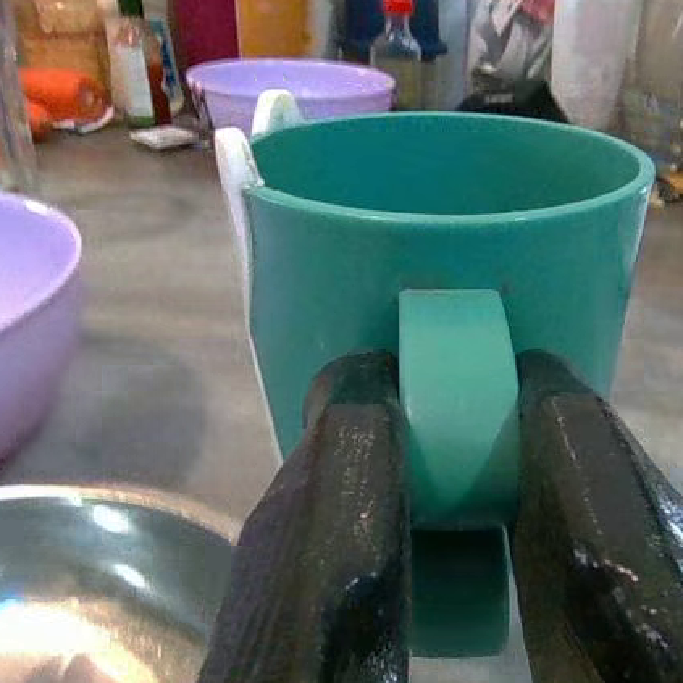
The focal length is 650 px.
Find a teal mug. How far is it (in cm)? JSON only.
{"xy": [454, 243], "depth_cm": 9.3}
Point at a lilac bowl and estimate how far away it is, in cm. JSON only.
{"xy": [2, 252], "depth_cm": 22.1}
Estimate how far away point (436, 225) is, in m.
0.09
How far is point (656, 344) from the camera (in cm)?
28.7
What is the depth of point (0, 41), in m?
0.35
